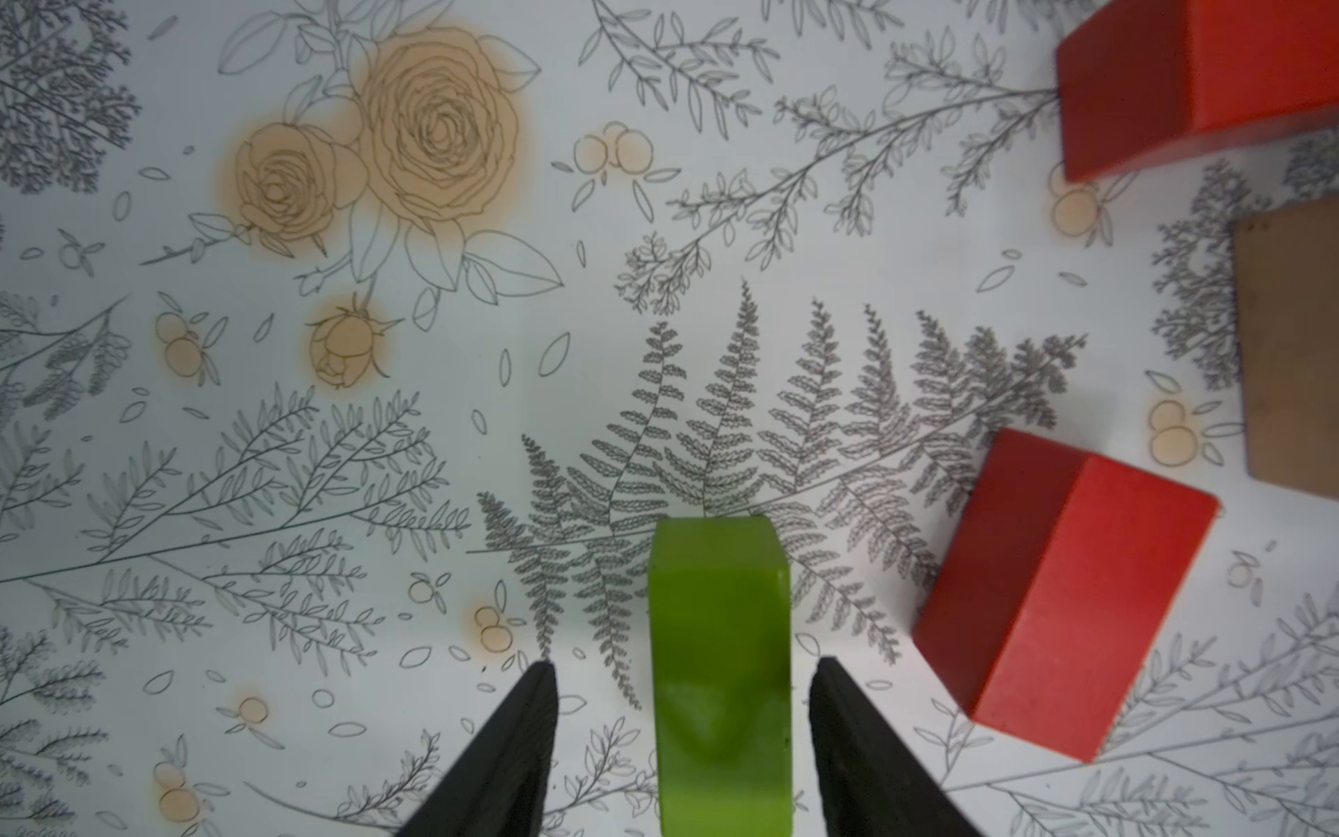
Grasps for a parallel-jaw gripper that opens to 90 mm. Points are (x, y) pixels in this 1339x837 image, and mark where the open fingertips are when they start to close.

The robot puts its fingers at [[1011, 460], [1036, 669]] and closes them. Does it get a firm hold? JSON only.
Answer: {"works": false, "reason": "too_narrow"}

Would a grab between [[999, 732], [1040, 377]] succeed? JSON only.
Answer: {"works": true}

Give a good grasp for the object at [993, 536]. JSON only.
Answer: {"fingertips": [[966, 733], [1068, 372]]}

